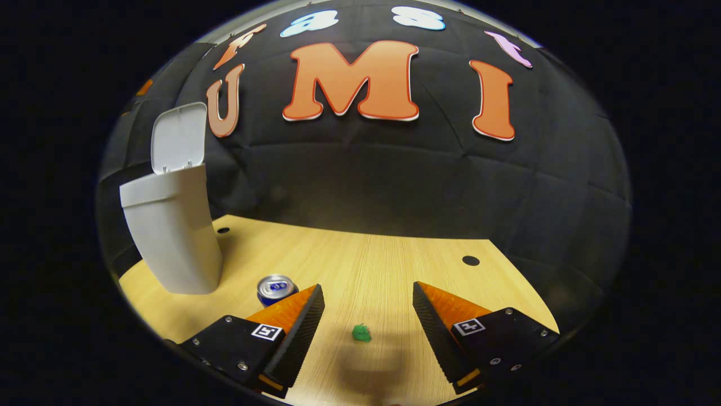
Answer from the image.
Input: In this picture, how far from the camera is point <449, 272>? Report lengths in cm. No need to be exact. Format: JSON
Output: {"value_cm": 36}
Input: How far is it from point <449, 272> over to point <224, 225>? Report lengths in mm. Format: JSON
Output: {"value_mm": 779}
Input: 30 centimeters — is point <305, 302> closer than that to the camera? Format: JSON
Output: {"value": true}
